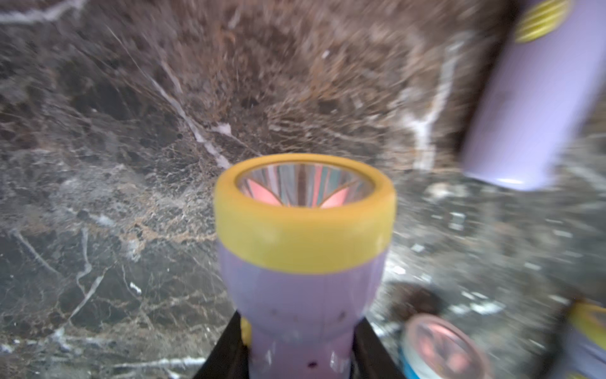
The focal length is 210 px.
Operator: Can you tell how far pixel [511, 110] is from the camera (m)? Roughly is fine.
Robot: The depth is 0.10 metres.
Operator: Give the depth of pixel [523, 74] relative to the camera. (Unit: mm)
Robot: It's about 101 millimetres away.
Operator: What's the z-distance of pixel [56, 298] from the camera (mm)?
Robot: I'd estimate 152 millimetres.
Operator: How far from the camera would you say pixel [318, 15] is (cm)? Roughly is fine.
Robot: Looks like 12 centimetres.
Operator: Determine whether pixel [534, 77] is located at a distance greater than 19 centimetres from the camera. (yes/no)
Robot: no
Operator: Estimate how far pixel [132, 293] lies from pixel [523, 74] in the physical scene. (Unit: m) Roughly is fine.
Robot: approx 0.26 metres
